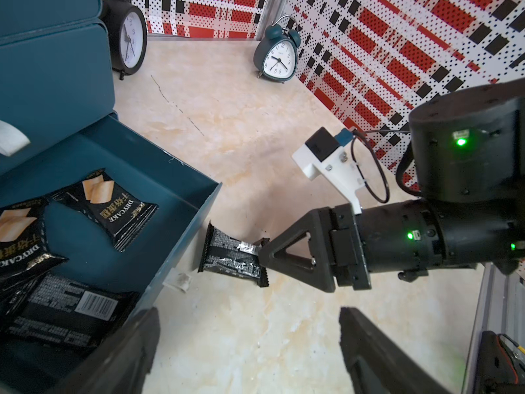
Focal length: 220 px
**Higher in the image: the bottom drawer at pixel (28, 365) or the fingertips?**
The fingertips

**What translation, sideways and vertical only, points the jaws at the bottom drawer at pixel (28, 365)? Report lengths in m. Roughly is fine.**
0.16 m to the left, then 0.09 m down

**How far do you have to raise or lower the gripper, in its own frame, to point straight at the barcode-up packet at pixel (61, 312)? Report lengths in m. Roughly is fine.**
0.07 m down

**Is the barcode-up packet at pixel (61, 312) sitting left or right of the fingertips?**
Left

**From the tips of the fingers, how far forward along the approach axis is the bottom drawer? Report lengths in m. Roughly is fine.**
0.03 m

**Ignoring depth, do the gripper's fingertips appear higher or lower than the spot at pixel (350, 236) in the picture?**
Lower

